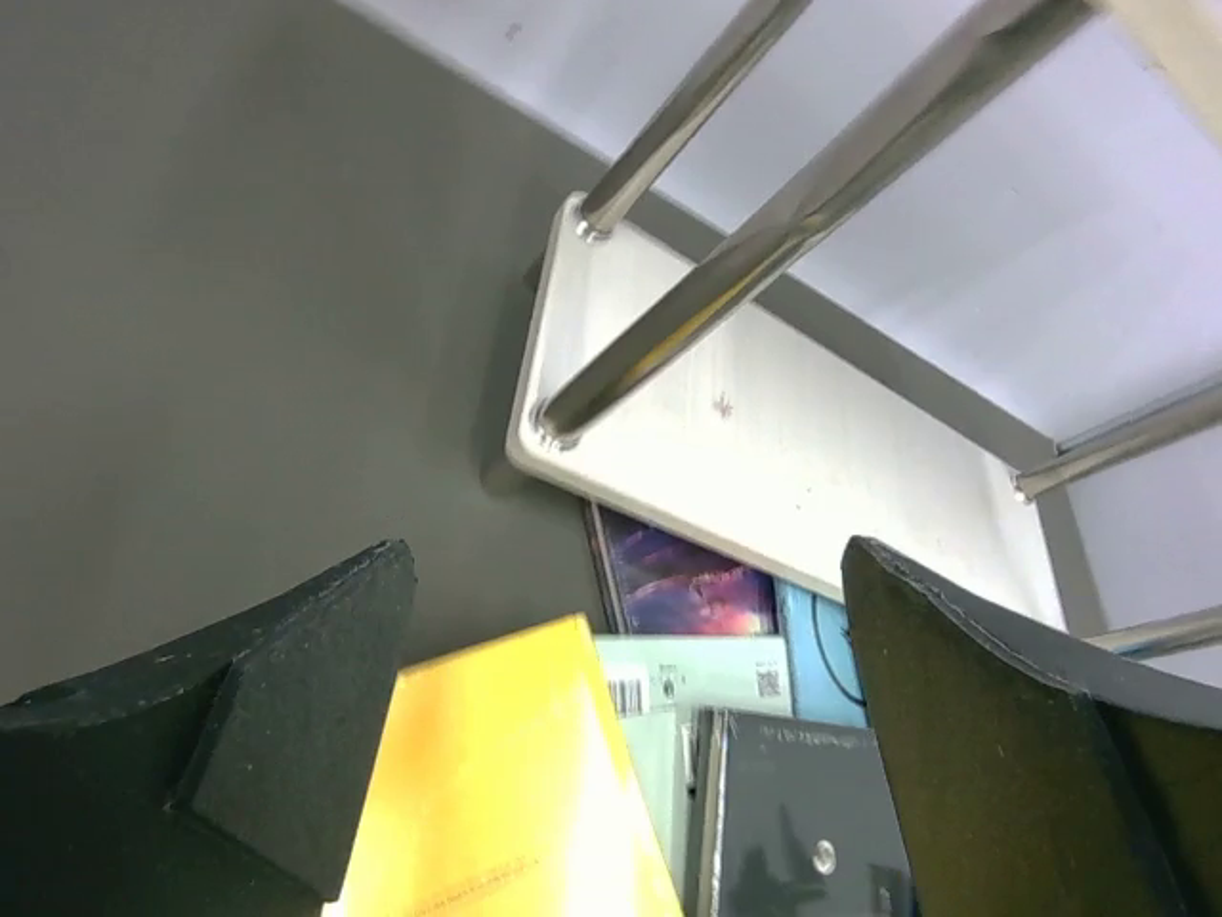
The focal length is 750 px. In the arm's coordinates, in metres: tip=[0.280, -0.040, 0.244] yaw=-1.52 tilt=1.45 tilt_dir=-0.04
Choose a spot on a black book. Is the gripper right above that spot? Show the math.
Black book: pixel (795, 830)
Spot straight below the gripper: (303, 741)
Offset right in the picture ≈ 0.224 m
Offset up in the picture ≈ -0.025 m
Picture right, in the arm's axes = (cos(yaw), sin(yaw)) = (cos(-1.52), sin(-1.52)) = (0.051, -0.999)
Picture up, in the arm's axes = (-sin(yaw), cos(yaw)) = (0.999, 0.051)
Move = offset right · picture right + offset up · picture up = 0.224 · (0.051, -0.999) + (-0.025) · (0.999, 0.051) = (-0.014, -0.225) m
New position = tip + move = (0.280, -0.040) + (-0.014, -0.225) = (0.266, -0.265) m
Length of the move = √((-0.014)² + (-0.225)²) = 0.225 m
Lined up (within 0.02 m)? 0.225 ≥ 0.02, so no
